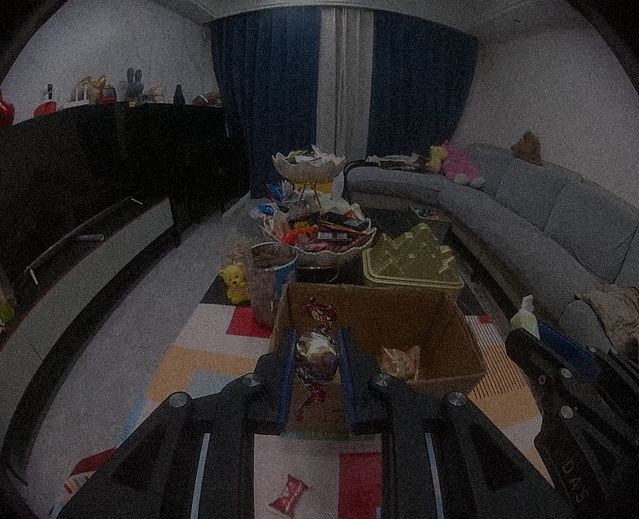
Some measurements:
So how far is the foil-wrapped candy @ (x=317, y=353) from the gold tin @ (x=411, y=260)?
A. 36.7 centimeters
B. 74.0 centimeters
A
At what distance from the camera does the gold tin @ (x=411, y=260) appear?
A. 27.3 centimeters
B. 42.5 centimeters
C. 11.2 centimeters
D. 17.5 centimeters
B
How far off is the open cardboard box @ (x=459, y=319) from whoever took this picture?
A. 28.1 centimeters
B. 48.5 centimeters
A
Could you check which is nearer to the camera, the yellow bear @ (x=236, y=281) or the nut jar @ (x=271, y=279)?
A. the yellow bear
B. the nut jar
B
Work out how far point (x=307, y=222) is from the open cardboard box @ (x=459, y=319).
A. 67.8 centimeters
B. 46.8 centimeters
B
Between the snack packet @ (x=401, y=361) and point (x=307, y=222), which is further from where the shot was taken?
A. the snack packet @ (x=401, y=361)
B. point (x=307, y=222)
B
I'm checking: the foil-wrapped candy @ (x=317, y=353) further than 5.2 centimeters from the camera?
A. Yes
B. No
A
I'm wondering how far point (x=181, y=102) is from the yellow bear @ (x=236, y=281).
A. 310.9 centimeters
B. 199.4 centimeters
B
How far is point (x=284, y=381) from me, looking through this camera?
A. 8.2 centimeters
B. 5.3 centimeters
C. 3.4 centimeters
A
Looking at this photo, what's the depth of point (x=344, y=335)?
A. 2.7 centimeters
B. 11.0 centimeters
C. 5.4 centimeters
B
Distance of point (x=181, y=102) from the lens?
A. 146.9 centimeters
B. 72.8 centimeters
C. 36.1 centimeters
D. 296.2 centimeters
A
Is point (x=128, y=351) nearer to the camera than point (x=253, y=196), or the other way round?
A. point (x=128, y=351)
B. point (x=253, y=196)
A
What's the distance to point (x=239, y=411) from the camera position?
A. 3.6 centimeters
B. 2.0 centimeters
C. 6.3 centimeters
C
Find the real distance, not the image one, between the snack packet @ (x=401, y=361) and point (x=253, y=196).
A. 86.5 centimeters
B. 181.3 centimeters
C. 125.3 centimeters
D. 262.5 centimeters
D
